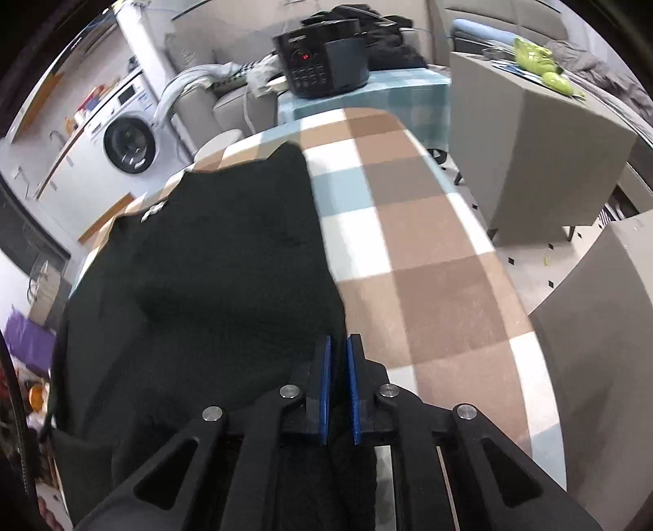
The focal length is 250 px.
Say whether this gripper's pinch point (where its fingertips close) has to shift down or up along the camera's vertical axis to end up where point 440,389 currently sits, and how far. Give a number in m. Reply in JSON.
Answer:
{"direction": "down", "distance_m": 0.028}

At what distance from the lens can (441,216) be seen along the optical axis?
0.194 m

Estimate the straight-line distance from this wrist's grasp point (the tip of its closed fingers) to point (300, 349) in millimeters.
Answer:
26

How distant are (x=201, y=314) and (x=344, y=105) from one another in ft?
2.578

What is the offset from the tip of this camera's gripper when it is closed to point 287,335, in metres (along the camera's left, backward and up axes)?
(0.032, -0.017, 0.004)

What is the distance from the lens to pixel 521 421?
4.16 inches

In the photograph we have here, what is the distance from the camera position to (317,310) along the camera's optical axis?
150 mm

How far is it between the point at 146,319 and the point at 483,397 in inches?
10.94

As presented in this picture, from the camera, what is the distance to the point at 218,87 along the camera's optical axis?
1.119 metres

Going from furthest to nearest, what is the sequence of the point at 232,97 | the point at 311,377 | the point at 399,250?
the point at 232,97, the point at 399,250, the point at 311,377

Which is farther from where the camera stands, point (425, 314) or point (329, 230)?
point (329, 230)

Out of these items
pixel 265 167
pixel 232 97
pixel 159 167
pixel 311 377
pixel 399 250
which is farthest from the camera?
pixel 159 167

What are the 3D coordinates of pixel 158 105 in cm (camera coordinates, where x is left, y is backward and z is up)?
(111.3, -95.0, 109.0)

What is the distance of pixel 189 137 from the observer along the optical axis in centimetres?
125.3

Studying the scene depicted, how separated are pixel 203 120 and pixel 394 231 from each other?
5.335 feet

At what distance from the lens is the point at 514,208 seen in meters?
0.503

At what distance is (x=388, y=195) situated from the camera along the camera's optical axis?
218 millimetres

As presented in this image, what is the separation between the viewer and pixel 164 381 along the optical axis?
5.75 inches

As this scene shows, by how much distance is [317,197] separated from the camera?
9.25 inches

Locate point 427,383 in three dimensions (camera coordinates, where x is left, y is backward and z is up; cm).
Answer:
(-5.4, -13.5, -6.1)

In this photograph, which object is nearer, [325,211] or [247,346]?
[247,346]

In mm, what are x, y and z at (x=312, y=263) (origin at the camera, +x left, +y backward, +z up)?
(18, -171, 12)

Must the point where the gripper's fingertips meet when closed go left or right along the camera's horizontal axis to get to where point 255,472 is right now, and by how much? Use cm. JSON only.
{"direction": "left", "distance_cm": 2.0}

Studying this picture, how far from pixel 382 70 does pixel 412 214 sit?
1026mm

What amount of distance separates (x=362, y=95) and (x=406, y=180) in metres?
0.652

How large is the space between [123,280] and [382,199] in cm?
32.1

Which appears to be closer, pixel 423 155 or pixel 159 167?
pixel 423 155
